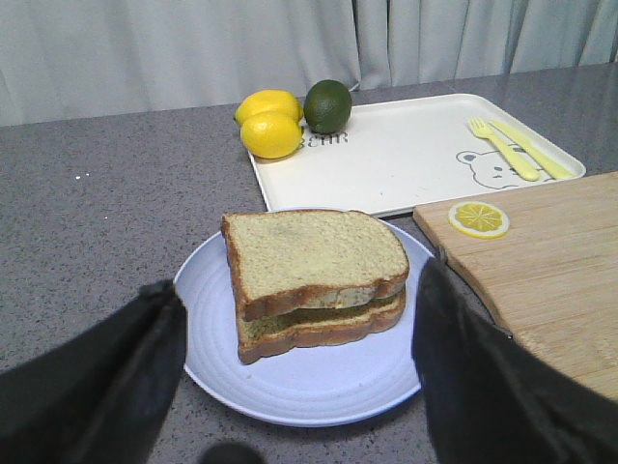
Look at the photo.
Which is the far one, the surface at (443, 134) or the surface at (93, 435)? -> the surface at (443, 134)
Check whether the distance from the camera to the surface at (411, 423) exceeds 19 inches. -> no
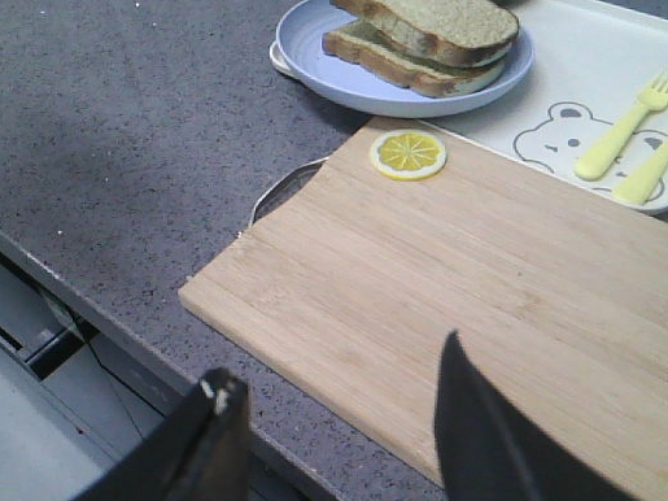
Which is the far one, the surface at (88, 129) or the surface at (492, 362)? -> the surface at (88, 129)
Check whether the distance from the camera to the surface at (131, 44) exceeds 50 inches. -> no
